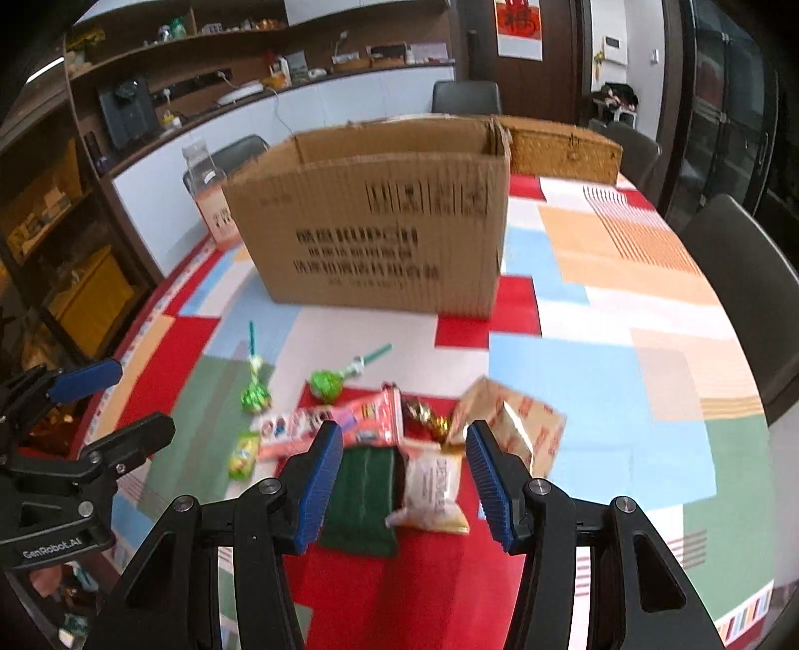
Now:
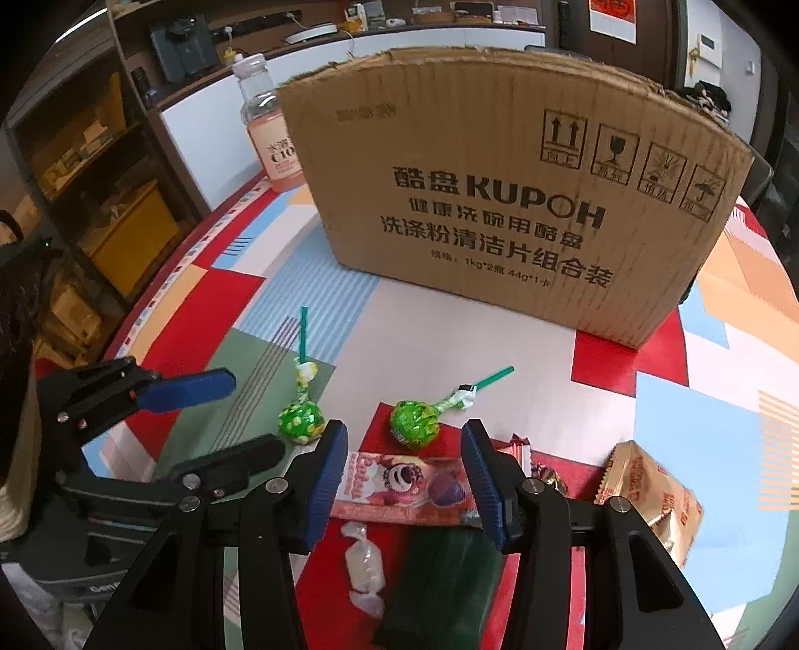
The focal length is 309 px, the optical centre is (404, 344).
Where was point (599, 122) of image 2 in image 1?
[395, 181]
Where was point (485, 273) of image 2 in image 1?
[363, 288]
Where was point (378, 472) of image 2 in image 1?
[306, 419]
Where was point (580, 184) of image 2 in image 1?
[397, 219]
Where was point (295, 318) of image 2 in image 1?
[247, 339]
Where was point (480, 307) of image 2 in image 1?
[368, 313]
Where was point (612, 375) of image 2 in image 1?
[468, 338]
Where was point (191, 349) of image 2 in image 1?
[172, 375]
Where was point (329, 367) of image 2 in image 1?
[272, 367]
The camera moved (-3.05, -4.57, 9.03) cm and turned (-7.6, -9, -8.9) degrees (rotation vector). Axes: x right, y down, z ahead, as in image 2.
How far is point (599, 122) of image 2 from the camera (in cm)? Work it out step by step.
In image 1: (395, 181)
Lens distortion: too large to triangulate
Depth by eye ≈ 7.2 cm
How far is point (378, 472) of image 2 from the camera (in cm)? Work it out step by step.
In image 1: (306, 419)
Lens distortion: too large to triangulate
Depth by eye ≈ 13.7 cm
